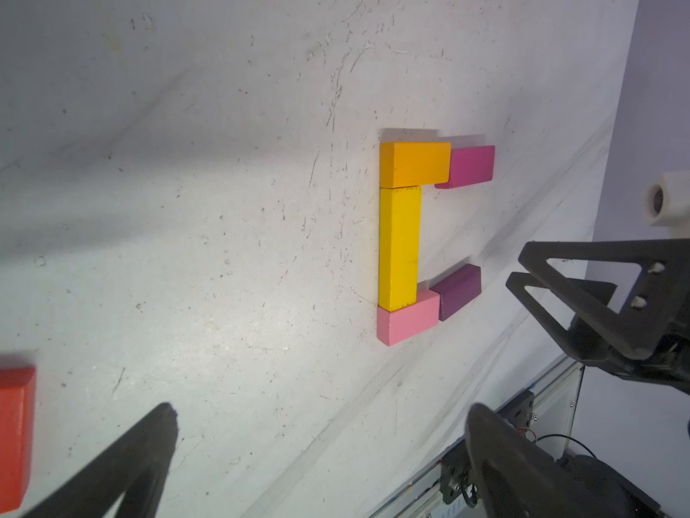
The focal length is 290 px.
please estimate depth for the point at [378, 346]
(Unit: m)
about 0.259 meters
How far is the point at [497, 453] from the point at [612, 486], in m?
about 0.378 meters
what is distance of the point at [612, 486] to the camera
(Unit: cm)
about 32.6 centimeters
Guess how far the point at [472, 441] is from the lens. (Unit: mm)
about 97 millimeters
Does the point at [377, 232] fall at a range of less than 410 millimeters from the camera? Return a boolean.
true
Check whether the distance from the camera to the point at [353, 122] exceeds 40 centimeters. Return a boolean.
false
